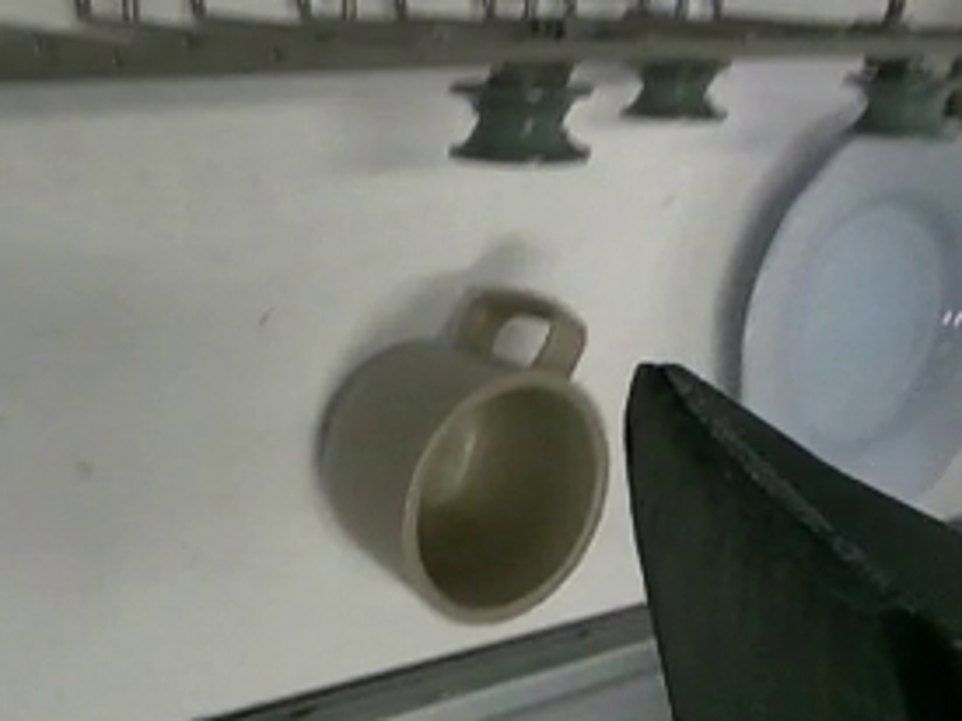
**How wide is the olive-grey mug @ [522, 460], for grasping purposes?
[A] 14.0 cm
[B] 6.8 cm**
B

